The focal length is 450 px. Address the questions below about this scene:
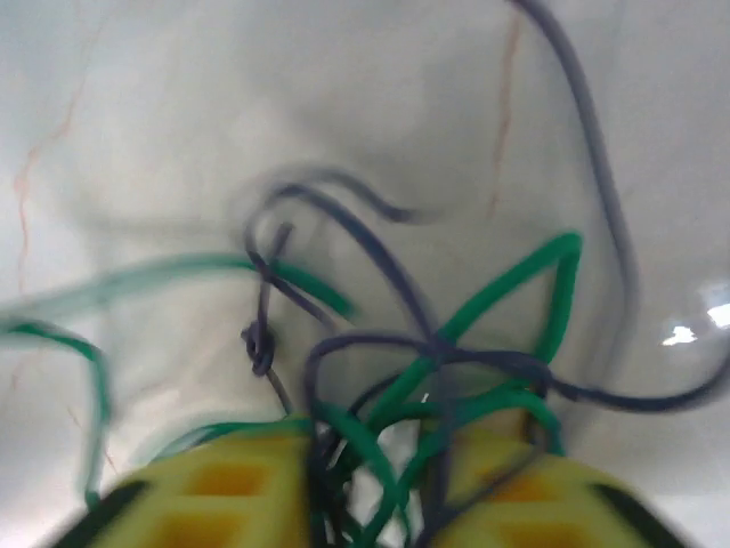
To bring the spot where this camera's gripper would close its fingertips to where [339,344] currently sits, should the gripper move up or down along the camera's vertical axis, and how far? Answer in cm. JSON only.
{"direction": "up", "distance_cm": 2.0}

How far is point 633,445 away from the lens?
8.0 centimetres

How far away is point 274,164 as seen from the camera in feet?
0.27

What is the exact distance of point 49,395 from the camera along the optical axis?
0.12 m

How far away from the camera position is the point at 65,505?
137mm

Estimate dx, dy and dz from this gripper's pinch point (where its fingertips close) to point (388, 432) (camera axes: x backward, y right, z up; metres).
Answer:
(0.005, 0.004, 0.002)

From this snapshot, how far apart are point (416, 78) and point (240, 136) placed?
3.3cm

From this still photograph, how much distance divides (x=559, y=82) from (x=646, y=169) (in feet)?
0.06

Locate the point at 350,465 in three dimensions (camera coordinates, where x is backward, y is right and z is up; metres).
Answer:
(-0.090, -0.002, -0.038)

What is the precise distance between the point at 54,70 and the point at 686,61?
0.356 feet

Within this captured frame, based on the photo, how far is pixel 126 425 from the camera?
0.383 ft

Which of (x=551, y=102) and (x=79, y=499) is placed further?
(x=79, y=499)

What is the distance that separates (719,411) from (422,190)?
0.06 meters

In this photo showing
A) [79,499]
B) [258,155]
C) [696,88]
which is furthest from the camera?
[79,499]

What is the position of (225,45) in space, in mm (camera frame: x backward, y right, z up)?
(-76, -24, 39)

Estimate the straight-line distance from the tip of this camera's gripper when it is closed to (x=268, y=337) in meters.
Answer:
0.03

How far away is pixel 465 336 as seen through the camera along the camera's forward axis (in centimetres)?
8.1

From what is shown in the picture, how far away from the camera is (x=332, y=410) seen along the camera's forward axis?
8.9 cm

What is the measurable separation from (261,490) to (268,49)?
0.227 feet

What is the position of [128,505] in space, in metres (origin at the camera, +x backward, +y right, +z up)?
(-0.058, -0.031, -0.030)

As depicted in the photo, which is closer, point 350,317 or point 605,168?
point 605,168

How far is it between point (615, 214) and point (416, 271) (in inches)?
1.29

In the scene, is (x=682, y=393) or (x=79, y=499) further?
(x=79, y=499)

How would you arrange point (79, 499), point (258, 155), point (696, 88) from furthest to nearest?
point (79, 499)
point (258, 155)
point (696, 88)

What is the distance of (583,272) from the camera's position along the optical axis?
2.87 inches

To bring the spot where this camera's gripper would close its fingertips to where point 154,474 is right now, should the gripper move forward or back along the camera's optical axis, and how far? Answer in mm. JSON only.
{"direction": "back", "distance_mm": 28}

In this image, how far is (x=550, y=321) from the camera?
7.7 centimetres
